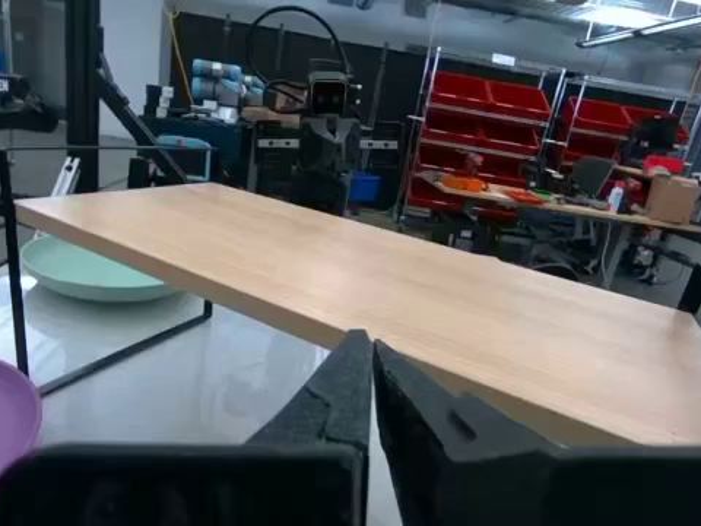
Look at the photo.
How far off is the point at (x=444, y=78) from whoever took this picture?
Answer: Approx. 380.7 cm.
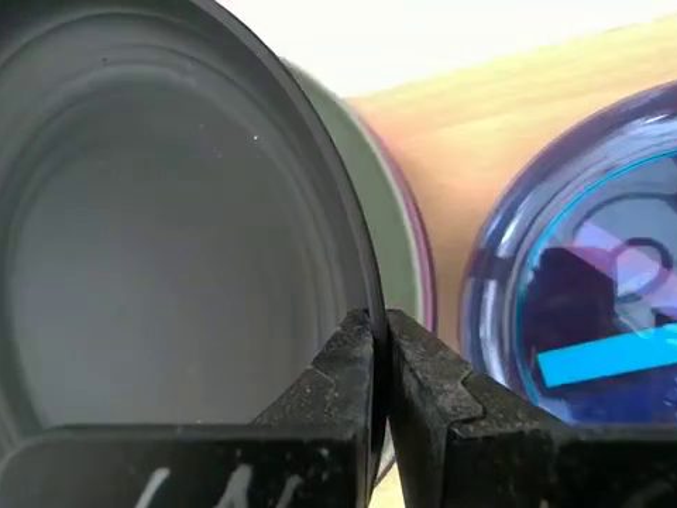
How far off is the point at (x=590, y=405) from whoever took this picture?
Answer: Approx. 15.8 cm.
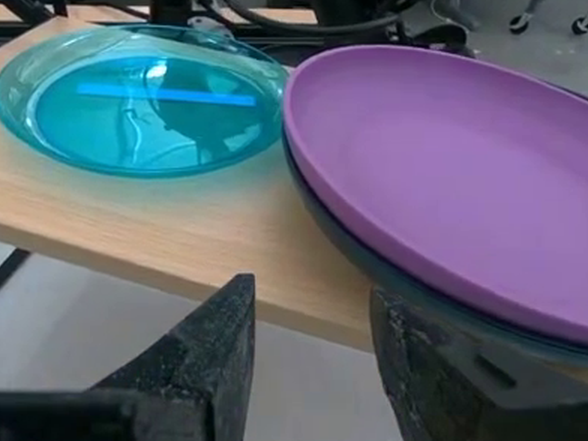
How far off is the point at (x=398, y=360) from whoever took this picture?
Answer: Approx. 8.9 cm.
